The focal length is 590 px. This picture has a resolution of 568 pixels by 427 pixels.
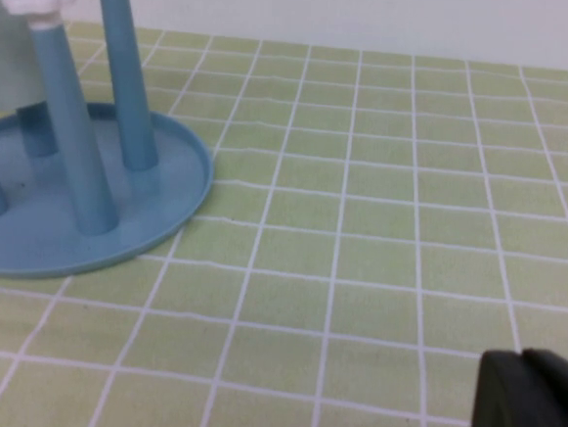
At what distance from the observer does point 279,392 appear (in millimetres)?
275

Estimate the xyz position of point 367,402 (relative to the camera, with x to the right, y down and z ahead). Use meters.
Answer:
(0.038, 0.087, 0.273)

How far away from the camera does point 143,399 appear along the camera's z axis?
0.887 feet

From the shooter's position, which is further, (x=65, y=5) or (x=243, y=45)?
(x=243, y=45)

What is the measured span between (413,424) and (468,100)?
1.035 feet

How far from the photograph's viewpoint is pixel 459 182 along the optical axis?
409 millimetres

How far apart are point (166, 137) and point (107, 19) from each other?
113 mm

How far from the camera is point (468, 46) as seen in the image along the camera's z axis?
55.1cm

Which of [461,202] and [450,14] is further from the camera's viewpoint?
[450,14]

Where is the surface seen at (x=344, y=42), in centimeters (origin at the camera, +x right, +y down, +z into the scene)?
(5.7, -16.2, 56.8)

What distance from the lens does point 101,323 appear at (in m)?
0.303

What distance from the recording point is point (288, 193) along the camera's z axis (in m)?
0.394

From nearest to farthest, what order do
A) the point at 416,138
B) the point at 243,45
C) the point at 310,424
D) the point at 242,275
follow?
the point at 310,424
the point at 242,275
the point at 416,138
the point at 243,45

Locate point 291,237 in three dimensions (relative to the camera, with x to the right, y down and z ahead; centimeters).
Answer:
(0.5, 1.5, 36.0)

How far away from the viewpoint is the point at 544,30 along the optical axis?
532 mm

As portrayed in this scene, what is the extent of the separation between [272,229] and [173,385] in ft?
0.399

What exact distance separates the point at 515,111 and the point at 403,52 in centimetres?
12.8

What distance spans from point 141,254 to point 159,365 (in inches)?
3.14

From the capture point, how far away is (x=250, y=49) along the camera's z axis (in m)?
0.561

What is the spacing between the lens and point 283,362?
28.8 centimetres

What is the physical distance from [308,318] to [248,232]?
0.076m

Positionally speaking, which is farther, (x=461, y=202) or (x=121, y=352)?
(x=461, y=202)

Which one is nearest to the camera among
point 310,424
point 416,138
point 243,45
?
point 310,424
